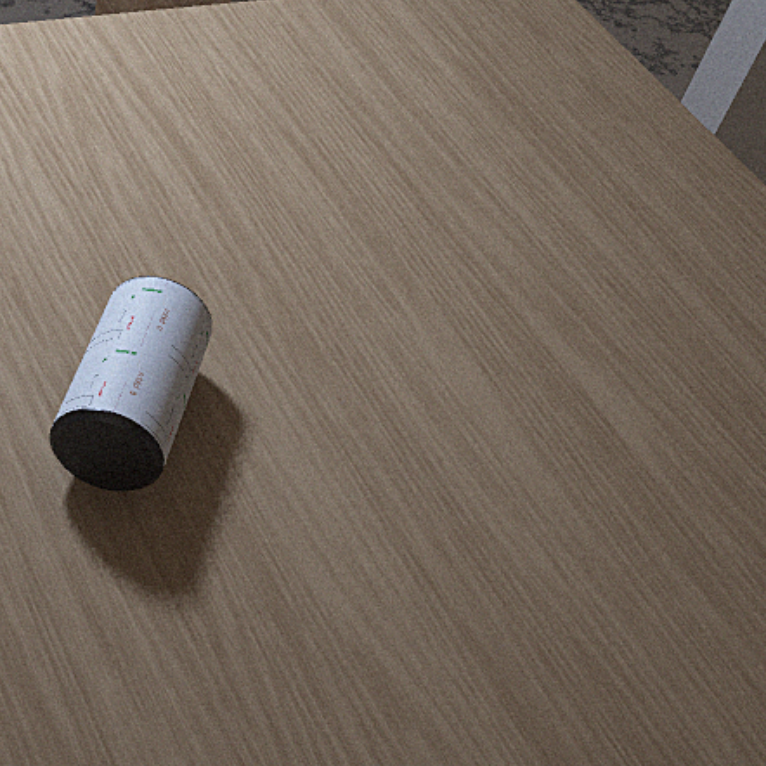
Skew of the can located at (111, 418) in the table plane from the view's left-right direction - 81 deg
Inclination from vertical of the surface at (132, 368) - 88 deg
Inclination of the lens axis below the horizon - 45 deg
